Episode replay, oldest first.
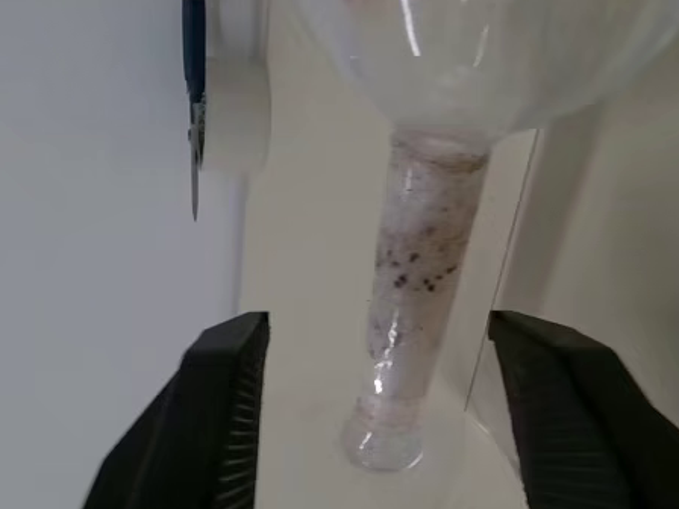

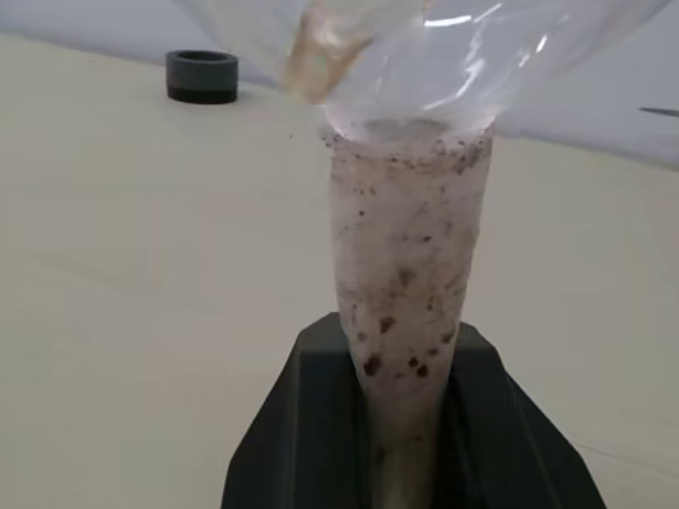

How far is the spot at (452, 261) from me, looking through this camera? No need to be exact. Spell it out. sixty-three millimetres
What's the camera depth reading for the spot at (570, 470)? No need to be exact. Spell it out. sixty-four millimetres
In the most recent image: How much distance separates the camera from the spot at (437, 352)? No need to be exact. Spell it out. sixty-seven millimetres
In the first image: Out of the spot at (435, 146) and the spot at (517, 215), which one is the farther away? the spot at (517, 215)
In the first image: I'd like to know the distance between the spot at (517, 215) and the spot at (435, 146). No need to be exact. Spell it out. seventy-two millimetres
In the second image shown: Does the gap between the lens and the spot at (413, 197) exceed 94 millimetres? nope
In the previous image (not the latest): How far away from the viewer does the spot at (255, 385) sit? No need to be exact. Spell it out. eighty-two millimetres
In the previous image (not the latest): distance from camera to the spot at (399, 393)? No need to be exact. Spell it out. one hundred twenty-nine millimetres
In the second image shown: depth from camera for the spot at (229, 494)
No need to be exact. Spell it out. fifty-nine millimetres
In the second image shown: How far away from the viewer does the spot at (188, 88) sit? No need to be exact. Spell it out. five hundred forty-seven millimetres
